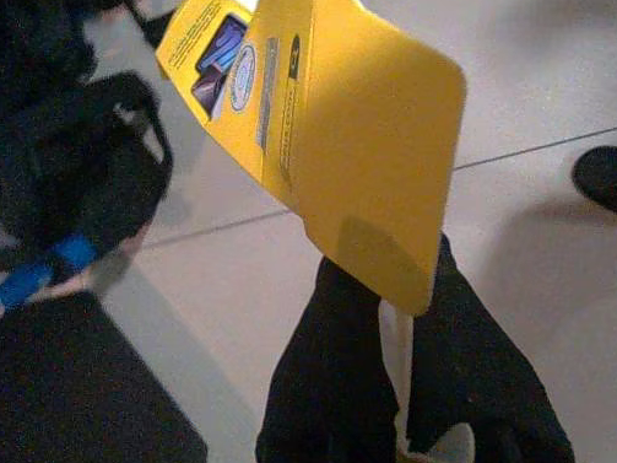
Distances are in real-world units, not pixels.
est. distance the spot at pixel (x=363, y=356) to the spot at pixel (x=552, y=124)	0.589m
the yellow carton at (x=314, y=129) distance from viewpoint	0.078m
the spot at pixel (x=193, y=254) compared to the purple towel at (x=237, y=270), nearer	not in the image
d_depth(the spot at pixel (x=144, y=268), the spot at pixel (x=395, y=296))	0.838m
